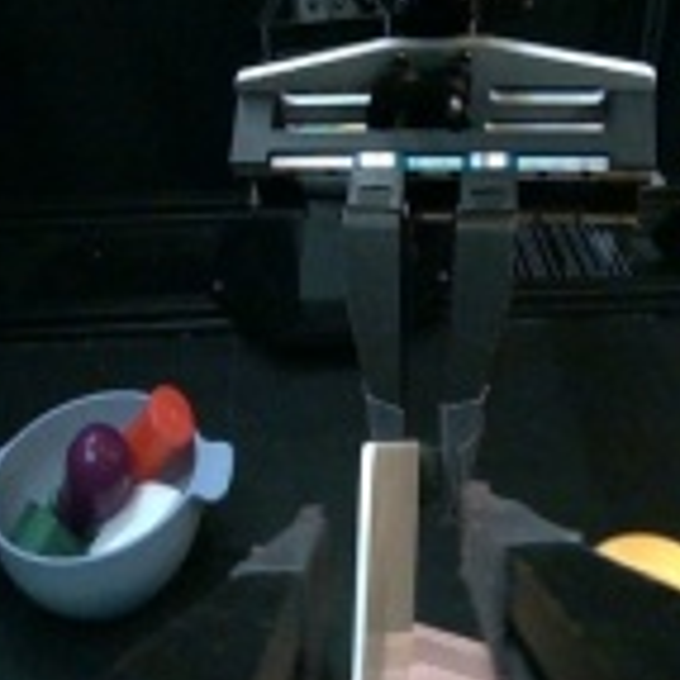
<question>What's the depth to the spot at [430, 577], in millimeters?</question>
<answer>471 mm</answer>
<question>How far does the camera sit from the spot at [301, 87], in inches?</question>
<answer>9.9 in</answer>
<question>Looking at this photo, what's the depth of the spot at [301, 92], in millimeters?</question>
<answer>253 mm</answer>
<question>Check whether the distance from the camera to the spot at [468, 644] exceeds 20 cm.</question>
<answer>Yes</answer>
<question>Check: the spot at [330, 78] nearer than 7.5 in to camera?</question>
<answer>No</answer>
